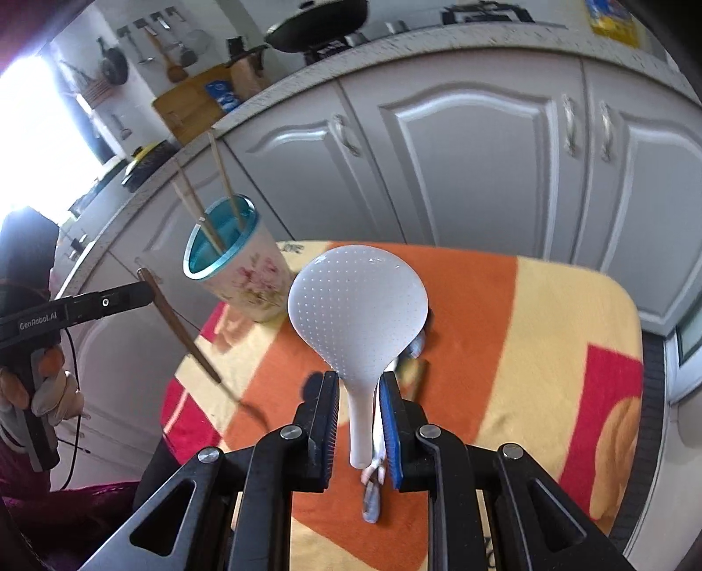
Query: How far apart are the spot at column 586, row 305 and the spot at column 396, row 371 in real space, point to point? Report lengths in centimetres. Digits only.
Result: 20.6
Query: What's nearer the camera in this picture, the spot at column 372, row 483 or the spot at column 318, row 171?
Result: spot at column 372, row 483
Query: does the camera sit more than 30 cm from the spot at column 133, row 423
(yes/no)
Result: yes
